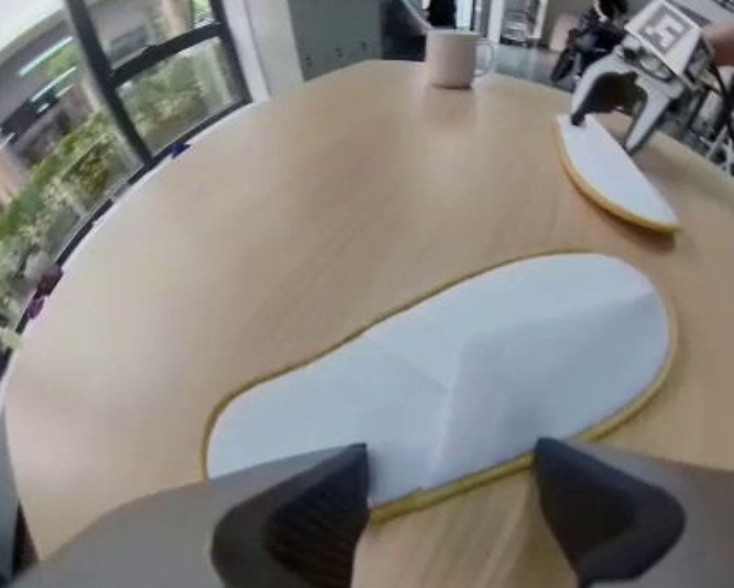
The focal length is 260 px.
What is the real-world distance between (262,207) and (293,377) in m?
0.177

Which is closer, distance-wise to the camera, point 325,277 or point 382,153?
point 325,277

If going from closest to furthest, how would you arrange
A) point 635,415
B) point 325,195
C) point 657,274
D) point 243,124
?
point 635,415
point 657,274
point 325,195
point 243,124

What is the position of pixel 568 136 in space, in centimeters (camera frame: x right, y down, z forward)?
(22.1, -19.6, 22.1)

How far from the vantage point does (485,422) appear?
3.77 inches

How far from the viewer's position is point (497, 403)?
0.098 m

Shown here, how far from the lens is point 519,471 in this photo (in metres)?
0.085

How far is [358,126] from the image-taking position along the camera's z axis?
31.2cm

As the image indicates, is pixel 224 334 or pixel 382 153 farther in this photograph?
pixel 382 153

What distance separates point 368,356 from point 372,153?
8.72 inches

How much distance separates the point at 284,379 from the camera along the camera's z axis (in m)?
0.139

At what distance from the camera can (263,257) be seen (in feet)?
0.674

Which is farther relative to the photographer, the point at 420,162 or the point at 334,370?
the point at 420,162

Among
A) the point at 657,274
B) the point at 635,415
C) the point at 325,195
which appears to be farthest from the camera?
the point at 325,195

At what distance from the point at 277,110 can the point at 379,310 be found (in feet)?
1.529

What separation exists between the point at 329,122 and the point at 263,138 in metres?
0.098

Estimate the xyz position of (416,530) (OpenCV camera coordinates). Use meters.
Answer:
(0.015, 0.101, 0.085)

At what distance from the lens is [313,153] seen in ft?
0.944

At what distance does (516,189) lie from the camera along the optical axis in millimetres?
189

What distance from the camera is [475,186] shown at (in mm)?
200

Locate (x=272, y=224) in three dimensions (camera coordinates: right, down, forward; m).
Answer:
(-0.082, -0.060, 0.227)

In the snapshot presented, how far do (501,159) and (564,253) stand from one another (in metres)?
0.132

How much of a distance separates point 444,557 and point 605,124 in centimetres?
53.2
